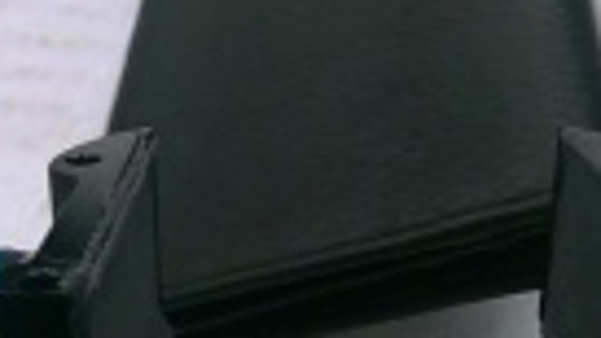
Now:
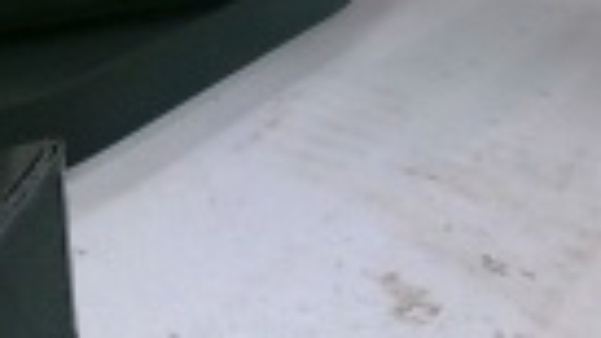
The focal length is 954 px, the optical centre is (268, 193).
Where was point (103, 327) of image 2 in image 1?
out of view
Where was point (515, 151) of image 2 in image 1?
hidden
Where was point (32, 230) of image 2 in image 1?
on the gripper
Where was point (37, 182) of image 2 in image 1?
on the gripper
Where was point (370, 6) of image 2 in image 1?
out of view
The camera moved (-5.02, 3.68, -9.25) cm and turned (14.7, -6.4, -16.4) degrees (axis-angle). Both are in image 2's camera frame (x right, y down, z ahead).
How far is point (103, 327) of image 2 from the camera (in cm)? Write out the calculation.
Same point in image 1: out of view, so can't triangulate
Depth ≈ 25.3 cm
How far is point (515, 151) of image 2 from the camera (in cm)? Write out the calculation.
Same point in image 1: hidden, so can't triangulate
Depth ≈ 32.9 cm
